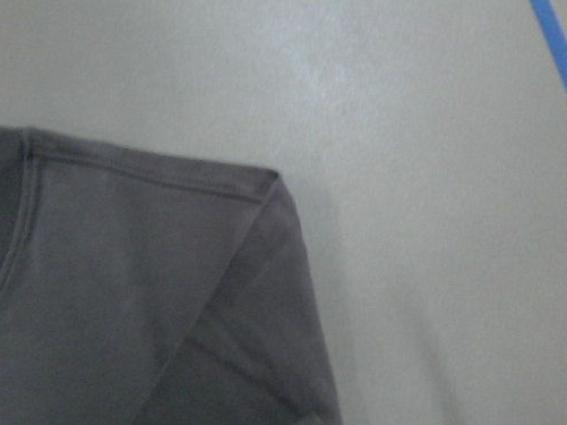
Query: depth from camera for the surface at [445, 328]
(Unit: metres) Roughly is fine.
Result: approx. 0.24 m
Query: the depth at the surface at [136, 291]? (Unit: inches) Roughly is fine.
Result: approx. 10 in
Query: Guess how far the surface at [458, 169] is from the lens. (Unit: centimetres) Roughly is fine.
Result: approx. 26 cm
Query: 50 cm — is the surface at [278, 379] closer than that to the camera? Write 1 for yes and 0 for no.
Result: 1
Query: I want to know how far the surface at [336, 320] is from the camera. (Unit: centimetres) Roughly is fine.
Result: approx. 24 cm
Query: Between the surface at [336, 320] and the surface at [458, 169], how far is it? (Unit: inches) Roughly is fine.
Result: approx. 4 in
